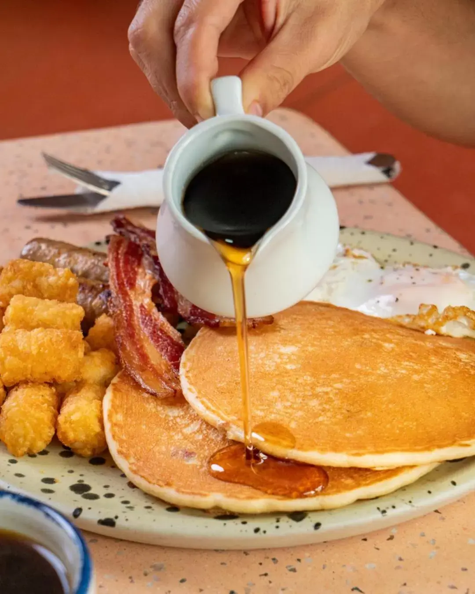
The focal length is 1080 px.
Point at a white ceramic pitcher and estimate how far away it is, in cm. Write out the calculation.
Location: (279, 244)
Opposite edges: (213, 80), (269, 313)
Span in the image = sqrt((269 - 213)^2 + (313 - 80)^2) = 240 px
Actual span ≈ 8.8 cm
Distance from the camera = focal length * actual span / span in the image = 1080 * 8.8 / 240 = 39.6 cm
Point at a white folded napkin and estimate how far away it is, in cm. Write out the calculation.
Location: (326, 167)
Opposite edges: (76, 191), (400, 164)
Span in the image = sqrt((400 - 76)^2 + (191 - 164)^2) = 325 px
Actual span ≈ 18.8 cm
Distance from the camera = focal length * actual span / span in the image = 1080 * 18.8 / 325 = 62.5 cm
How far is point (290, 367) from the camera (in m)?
0.458
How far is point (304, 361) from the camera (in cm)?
46.0
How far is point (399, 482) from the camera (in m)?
0.408
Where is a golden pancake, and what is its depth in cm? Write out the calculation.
Location: (189, 448)
Opposite edges: (106, 431), (412, 481)
Span in the image = sqrt((412 - 106)^2 + (481 - 431)^2) = 310 px
Actual span ≈ 12.1 cm
Distance from the camera = focal length * actual span / span in the image = 1080 * 12.1 / 310 = 42.2 cm
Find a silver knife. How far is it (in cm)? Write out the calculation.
Location: (64, 200)
Opposite edges: (16, 203), (103, 199)
Span in the image = sqrt((103 - 16)^2 + (203 - 199)^2) = 87 px
Actual span ≈ 4.9 cm
Distance from the camera = focal length * actual span / span in the image = 1080 * 4.9 / 87 = 60.8 cm
